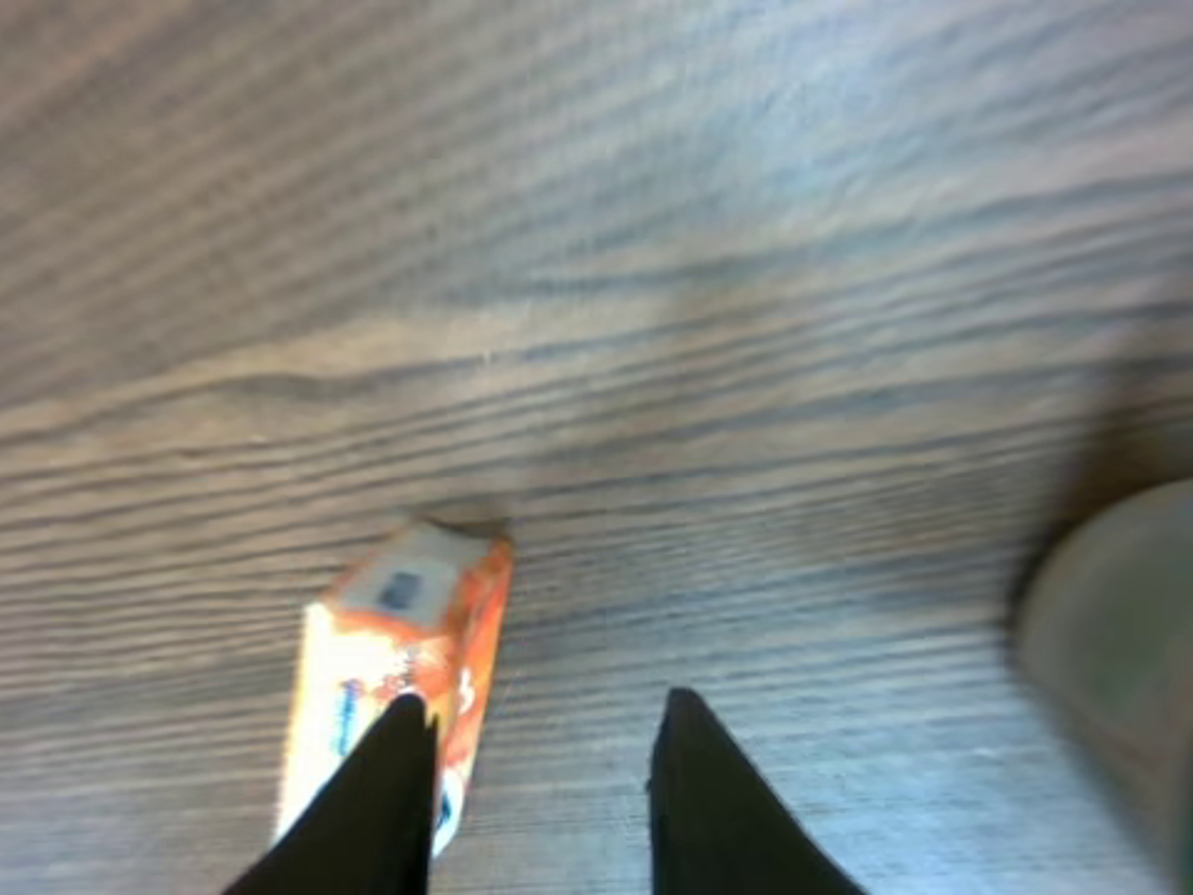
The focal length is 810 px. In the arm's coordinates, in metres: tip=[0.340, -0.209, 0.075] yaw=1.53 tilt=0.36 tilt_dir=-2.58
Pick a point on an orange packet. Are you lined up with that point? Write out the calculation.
Orange packet: at (403, 622)
Where the gripper would land: (603, 549)
Gap right in the picture ~ -0.026 m
Gap up in the picture ~ 0.000 m
Picture right, in the arm's axes = (cos(yaw), sin(yaw)) = (cos(1.53), sin(1.53)) = (0.041, 0.999)
Picture up, in the arm's axes = (-sin(yaw), cos(yaw)) = (-0.999, 0.041)
Move = gap right * picture right + gap up * picture up = -0.026 * (0.041, 0.999) + 0.000 * (-0.999, 0.041) = (-0.001, -0.026) m
New position = tip + move = (0.340, -0.209) + (-0.001, -0.026) = (0.339, -0.235) m
Distance to move = sqrt((-0.001)**2 + (-0.026)**2) = 0.026 m
Lined up (within 0.02 m)? 0.026 >= 0.02, so no
